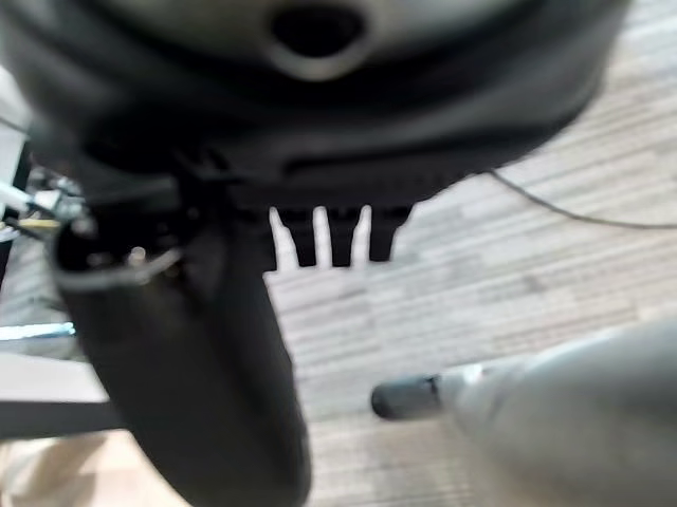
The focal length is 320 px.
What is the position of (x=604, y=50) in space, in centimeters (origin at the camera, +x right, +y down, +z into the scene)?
(5.4, -4.4, 6.5)

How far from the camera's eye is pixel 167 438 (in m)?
0.074

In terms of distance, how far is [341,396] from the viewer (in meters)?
0.568

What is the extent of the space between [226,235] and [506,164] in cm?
6.2

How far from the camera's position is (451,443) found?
0.489 meters

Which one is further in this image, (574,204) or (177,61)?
(574,204)

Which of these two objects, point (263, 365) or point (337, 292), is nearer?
point (263, 365)

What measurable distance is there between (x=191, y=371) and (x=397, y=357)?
1.749 ft

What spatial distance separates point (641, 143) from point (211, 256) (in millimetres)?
769

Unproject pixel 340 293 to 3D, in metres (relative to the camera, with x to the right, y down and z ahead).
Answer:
(0.004, 0.060, 0.641)

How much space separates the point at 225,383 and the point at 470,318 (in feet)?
1.775

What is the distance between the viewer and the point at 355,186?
0.220 feet

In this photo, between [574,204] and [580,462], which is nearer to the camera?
[580,462]

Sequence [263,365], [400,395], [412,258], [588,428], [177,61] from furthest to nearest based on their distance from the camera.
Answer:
[412,258] > [400,395] > [588,428] > [263,365] > [177,61]

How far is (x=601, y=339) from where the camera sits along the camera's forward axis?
16.8 cm

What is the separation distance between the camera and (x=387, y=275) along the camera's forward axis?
24.45 inches

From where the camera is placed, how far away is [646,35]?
62.6 centimetres

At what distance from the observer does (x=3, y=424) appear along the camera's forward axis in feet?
0.753

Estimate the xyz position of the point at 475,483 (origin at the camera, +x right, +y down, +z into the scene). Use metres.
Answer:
(0.197, 0.317, 0.461)

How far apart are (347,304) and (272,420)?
1.817 ft

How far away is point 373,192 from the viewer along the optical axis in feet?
0.229

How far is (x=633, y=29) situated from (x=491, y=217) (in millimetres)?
507

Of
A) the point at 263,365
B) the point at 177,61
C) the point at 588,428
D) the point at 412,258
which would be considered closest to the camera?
the point at 177,61
